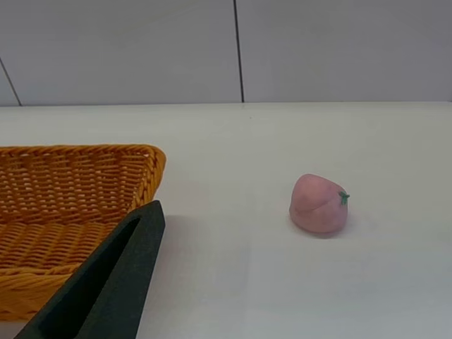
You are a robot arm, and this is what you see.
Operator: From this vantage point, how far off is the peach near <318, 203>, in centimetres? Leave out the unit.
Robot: 37.4
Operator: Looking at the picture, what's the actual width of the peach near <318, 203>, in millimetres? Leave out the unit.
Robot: 55
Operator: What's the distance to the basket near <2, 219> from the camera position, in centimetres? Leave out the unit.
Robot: 41.8
